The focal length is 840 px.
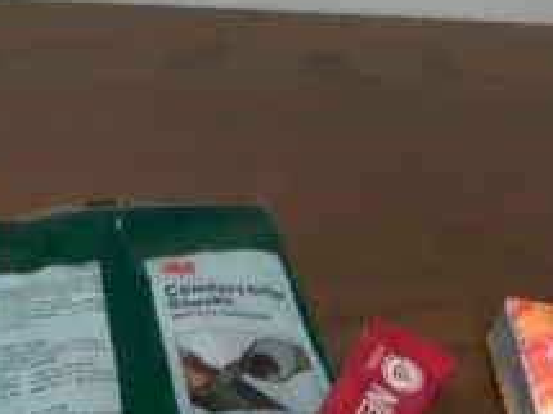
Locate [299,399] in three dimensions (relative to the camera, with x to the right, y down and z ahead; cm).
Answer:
(0.7, 6.8, 31.1)

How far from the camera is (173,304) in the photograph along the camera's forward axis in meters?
0.33

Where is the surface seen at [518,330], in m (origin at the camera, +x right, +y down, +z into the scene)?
(0.085, 0.043, 0.327)

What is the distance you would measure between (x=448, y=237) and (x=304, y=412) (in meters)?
0.14

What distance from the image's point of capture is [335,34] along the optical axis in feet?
1.93

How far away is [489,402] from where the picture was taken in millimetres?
338

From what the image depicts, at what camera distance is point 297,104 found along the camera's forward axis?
0.50 metres

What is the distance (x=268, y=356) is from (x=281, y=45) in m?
0.30

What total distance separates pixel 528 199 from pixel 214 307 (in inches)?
7.66

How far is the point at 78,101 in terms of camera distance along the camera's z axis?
479mm

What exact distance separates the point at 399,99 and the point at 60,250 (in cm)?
25.2

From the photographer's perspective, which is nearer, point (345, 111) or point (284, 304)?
point (284, 304)

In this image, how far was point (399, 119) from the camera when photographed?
0.50m

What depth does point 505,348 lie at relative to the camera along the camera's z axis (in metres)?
0.34

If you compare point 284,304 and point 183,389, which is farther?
point 284,304

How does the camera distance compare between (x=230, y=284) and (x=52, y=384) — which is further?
(x=230, y=284)

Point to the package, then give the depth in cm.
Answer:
(135, 405), 29.1 cm

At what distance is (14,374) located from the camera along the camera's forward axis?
29.5 cm
